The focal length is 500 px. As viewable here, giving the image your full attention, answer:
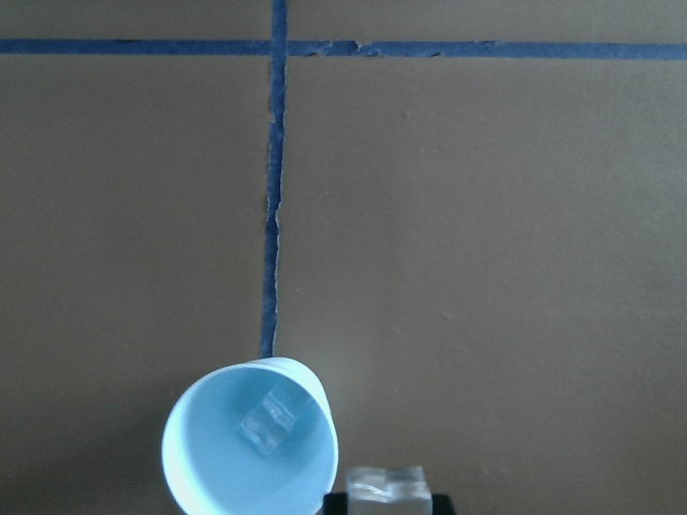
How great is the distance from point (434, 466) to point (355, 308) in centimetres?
10.4

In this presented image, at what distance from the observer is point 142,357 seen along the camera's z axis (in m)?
0.304

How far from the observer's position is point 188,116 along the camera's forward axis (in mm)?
308

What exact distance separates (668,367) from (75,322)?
0.358m

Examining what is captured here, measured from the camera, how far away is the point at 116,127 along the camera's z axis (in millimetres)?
310

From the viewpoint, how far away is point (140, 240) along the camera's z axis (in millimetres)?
306

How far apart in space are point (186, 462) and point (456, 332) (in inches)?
6.44

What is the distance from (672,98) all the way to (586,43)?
0.061 m

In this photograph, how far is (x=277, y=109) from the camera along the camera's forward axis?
306mm

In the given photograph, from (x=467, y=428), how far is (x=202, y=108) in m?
0.252

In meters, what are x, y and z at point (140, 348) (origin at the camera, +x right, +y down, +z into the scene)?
(-0.125, 0.057, 0.304)

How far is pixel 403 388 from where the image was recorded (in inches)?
11.69

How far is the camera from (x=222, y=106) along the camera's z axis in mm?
308

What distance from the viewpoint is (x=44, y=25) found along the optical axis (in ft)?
1.031

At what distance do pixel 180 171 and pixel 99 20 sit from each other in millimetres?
111

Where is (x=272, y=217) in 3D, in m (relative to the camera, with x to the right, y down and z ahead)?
(-0.044, -0.024, 0.304)

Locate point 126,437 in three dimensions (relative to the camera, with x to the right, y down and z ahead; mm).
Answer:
(-133, 111, 302)

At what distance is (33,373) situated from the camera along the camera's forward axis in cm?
30.6
